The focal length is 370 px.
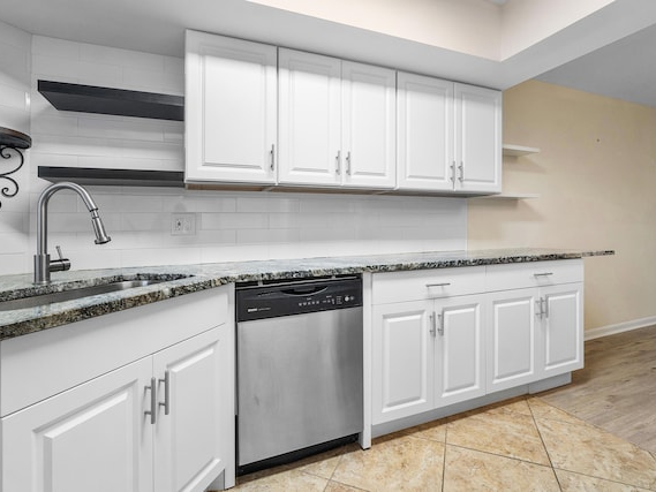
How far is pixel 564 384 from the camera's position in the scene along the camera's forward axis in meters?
2.54

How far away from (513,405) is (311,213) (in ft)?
5.60

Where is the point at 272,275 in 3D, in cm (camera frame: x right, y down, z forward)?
(-24, 13, 159)

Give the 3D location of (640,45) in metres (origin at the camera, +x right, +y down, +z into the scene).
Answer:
(2.27, -1.46, 2.73)

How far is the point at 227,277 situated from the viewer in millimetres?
1497

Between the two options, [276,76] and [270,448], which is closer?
[270,448]

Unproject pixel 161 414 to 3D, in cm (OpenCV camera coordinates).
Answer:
(-53, 53, 119)

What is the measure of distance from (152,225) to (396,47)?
164 centimetres

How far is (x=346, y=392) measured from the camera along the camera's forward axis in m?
1.76

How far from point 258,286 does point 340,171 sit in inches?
34.6

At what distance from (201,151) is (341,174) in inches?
30.0

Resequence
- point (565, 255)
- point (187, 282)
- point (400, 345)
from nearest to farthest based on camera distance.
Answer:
point (187, 282) < point (400, 345) < point (565, 255)

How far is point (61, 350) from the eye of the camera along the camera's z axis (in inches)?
34.5

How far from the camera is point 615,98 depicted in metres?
3.75

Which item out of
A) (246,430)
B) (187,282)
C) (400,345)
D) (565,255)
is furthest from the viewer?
(565,255)

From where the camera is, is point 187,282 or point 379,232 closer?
point 187,282

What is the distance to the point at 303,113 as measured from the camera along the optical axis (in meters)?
2.02

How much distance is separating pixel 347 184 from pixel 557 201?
7.69 ft

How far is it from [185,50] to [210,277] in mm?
1162

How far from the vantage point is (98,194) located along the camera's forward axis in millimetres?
1928

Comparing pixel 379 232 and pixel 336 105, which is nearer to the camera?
pixel 336 105

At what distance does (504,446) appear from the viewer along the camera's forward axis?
1841 millimetres

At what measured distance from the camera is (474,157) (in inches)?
99.4
